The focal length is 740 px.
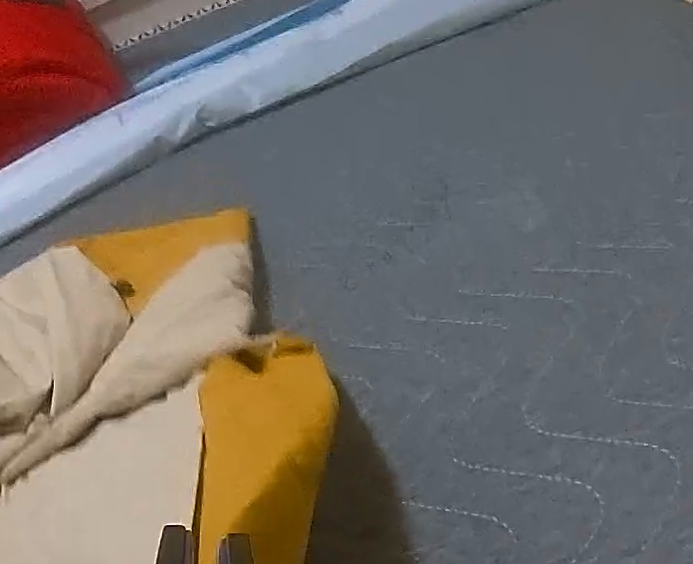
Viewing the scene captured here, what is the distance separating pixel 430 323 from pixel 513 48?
517 millimetres

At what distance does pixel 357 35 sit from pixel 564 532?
817 millimetres

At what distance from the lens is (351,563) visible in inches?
14.89

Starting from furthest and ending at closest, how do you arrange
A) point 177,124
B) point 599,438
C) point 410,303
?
point 177,124
point 410,303
point 599,438

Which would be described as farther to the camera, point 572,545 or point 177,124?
point 177,124

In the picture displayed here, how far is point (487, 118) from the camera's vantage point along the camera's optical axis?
0.753 m

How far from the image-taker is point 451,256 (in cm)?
57.9

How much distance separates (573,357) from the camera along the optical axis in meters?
0.456

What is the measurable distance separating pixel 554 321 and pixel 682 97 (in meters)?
0.348

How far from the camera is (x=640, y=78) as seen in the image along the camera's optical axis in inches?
28.85

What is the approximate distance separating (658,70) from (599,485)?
0.534 m

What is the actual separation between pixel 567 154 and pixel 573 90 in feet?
0.457

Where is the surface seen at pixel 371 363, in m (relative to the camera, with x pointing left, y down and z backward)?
(-0.017, 0.054, -0.504)

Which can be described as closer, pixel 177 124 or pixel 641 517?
pixel 641 517

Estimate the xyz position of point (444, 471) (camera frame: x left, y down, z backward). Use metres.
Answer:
(-0.058, 0.106, -0.413)

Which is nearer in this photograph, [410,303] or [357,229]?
[410,303]

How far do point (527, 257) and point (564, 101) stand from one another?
0.880 feet

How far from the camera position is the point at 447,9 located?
3.275 feet

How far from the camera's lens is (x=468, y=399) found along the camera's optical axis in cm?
45.3

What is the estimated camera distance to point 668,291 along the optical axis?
47.6cm

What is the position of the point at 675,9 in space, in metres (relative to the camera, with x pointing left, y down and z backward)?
(-0.440, -0.359, -0.863)

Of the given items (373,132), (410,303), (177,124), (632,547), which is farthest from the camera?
(177,124)

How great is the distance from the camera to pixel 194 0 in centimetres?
150.2
